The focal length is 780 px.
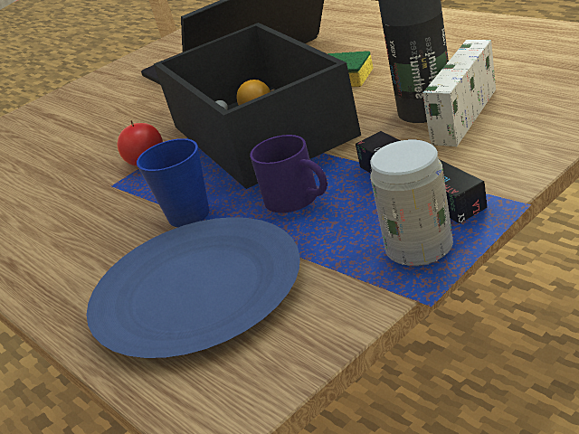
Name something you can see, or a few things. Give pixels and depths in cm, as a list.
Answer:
- cup (176,180): 103.5 cm
- jar (412,202): 83.8 cm
- mug (287,175): 102.4 cm
- box (460,92): 108.3 cm

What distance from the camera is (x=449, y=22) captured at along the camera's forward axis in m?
1.50

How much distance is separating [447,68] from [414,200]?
1.170ft

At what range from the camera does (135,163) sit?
1.25 meters

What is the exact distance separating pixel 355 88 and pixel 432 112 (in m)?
0.28

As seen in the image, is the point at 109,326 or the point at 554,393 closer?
the point at 109,326

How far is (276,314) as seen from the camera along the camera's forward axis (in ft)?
2.89

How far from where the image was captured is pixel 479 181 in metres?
0.94

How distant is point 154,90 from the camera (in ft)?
5.07

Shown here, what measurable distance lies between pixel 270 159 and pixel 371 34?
0.56 m

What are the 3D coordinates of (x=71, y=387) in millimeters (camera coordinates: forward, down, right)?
(1856, 401, -511)

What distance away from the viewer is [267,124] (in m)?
1.11

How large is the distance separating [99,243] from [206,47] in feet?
1.37

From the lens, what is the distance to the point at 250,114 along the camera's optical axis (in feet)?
3.57

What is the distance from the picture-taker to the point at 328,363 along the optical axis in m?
0.79

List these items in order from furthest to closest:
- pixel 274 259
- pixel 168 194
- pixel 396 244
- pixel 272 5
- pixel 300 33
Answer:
1. pixel 300 33
2. pixel 272 5
3. pixel 168 194
4. pixel 274 259
5. pixel 396 244

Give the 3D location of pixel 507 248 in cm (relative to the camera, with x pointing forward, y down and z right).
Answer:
(190.9, 7.7, 53.5)

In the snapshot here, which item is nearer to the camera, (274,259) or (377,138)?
(274,259)
